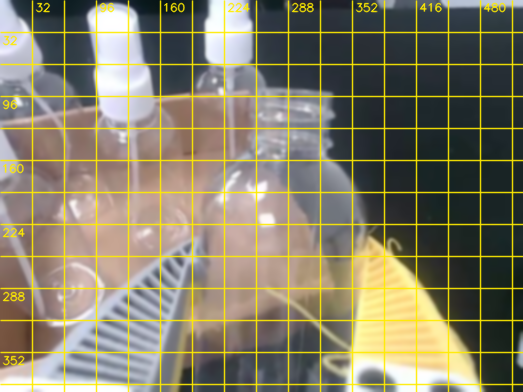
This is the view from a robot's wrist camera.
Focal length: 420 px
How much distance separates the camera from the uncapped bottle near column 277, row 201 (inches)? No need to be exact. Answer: about 4in
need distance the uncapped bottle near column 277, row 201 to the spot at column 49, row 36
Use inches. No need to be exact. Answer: about 17in
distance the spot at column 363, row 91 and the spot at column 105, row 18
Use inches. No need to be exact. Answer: about 12in
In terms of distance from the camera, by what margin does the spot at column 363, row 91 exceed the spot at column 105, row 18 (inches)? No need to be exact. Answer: about 10in
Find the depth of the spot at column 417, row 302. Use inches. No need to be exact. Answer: about 4in
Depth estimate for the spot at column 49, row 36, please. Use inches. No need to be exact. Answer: about 17in
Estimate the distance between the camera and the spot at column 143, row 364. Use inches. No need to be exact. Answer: about 3in
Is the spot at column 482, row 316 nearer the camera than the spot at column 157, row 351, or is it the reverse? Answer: the spot at column 157, row 351
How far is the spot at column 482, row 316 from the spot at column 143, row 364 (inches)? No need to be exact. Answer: about 10in
